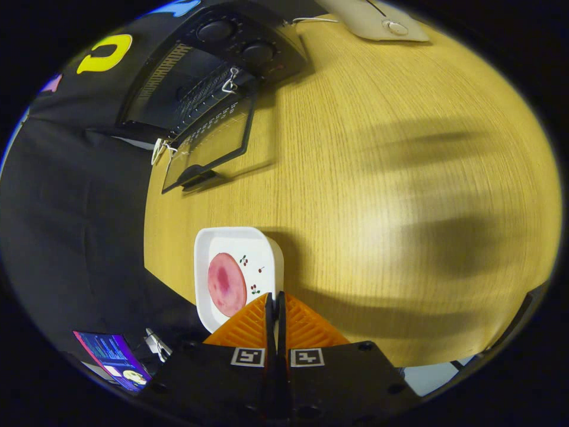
### Distance from camera: which is greater, pixel (207, 200) or the light wood-grain tabletop at pixel (371, 178)? Reply in plain English.
Comparing the light wood-grain tabletop at pixel (371, 178) and pixel (207, 200), the more distant object is pixel (207, 200).

### Nearer to camera: pixel (265, 150), or pixel (349, 113)? Reply in plain English.
Comparing how far pixel (265, 150) and pixel (349, 113) are from the camera, the nearer is pixel (349, 113).

### Please report the distance between the lens and pixel (394, 212). Reply in plain English.
Pixel (394, 212) has a depth from the camera of 131mm.

